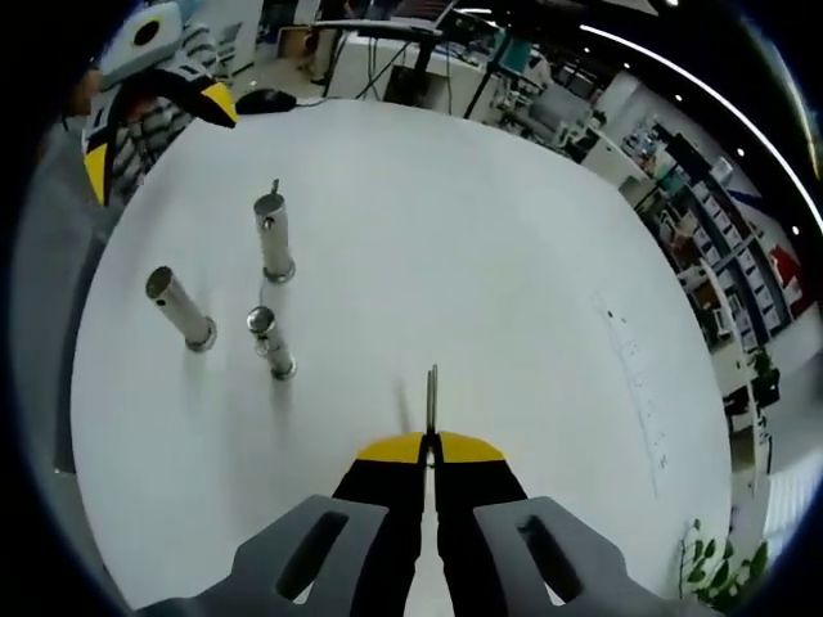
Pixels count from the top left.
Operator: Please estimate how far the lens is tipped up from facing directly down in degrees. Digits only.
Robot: 34
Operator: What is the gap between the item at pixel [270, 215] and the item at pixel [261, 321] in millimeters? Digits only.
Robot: 53
